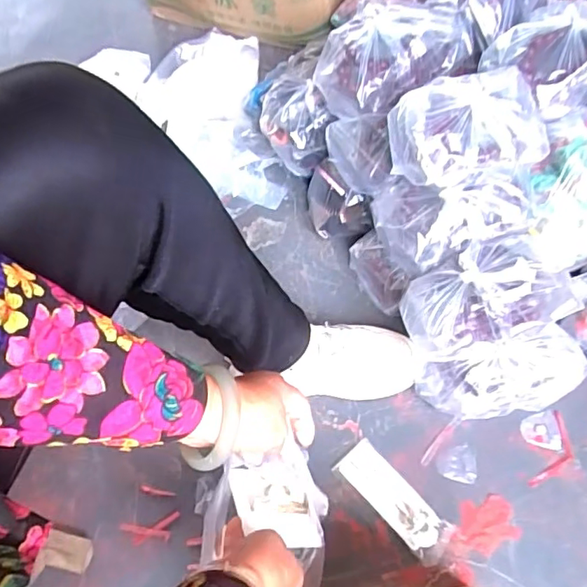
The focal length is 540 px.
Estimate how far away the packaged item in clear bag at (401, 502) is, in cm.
63.3
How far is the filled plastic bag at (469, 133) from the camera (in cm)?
59.7
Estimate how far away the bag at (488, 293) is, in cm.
60.1
